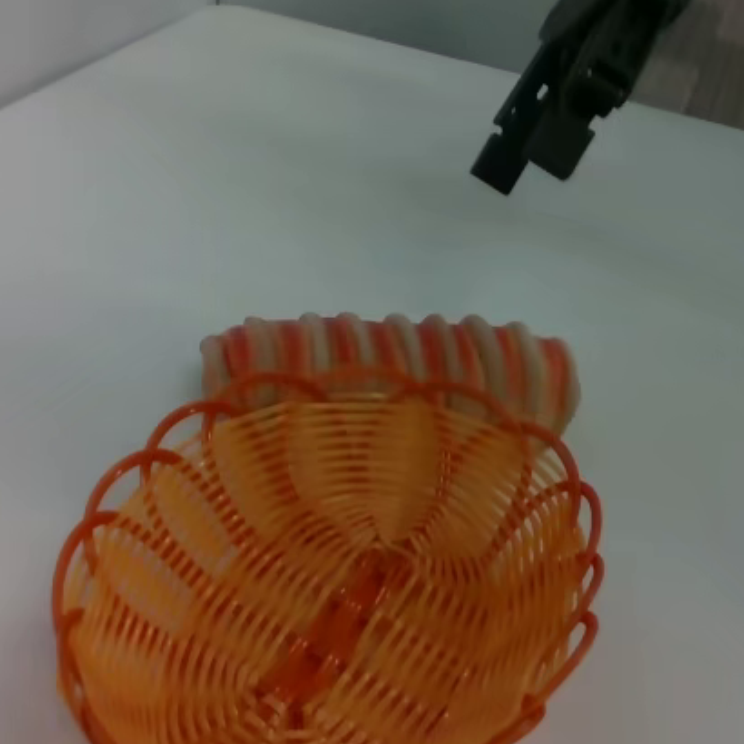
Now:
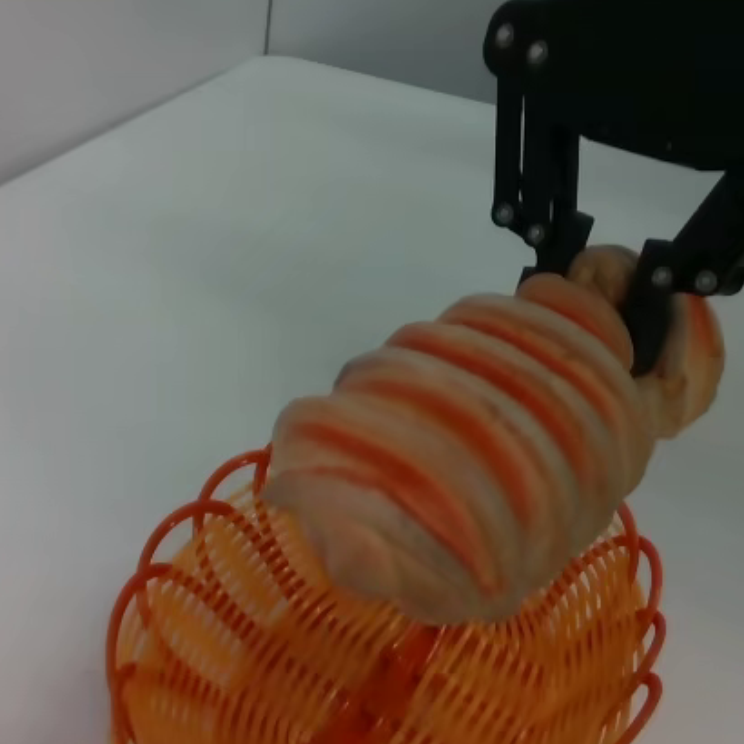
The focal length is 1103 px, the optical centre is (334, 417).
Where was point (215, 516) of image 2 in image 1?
[162, 465]
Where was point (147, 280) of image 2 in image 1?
[97, 232]
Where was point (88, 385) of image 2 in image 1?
[36, 338]
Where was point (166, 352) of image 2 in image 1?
[116, 305]
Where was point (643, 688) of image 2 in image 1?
[580, 626]
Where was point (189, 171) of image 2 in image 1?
[140, 122]
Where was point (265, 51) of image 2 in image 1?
[217, 1]
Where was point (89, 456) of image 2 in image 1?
[38, 408]
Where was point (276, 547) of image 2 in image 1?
[225, 495]
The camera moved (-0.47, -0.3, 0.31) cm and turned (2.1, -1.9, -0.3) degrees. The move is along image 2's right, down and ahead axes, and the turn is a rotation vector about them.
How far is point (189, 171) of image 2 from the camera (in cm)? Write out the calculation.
Same point in image 1: (140, 122)
Lens distortion: small
Corrected for the turn = (140, 122) rotated by (-2.1, 1.9, 0.3) degrees = (180, 165)
Disparity in x = 180 − 189 = -9 px, too small to triangulate
Estimated depth ≈ 61.6 cm
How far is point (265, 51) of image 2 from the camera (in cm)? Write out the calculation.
Same point in image 1: (217, 1)
Lens distortion: small
Corrected for the turn = (217, 1) rotated by (-2.1, 1.9, 0.3) degrees = (257, 47)
Disparity in x = 257 − 265 = -8 px, too small to triangulate
Estimated depth ≈ 82.3 cm
